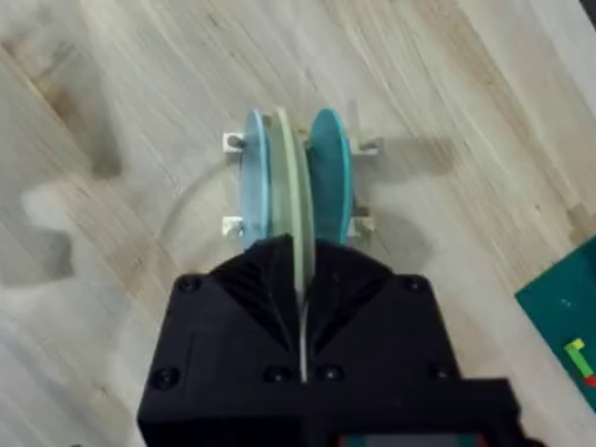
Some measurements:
[request] Tell me the distance between the small wooden dish rack seen at (234,142) and the spot at pixel (447,127). [millimetres] Answer in JSON.
[reply] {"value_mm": 181}
[request] Compared with the spot at pixel (502,375), is the small wooden dish rack seen at (234,142) farther from the camera? Answer in JSON.
[reply] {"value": false}
[request] distance from camera to the spot at pixel (502,226)? [millimetres] Answer in JSON.
[reply] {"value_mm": 403}
[request] distance from the spot at pixel (174,108) to the spot at pixel (502,226)? [millimetres] Answer in JSON.
[reply] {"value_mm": 300}
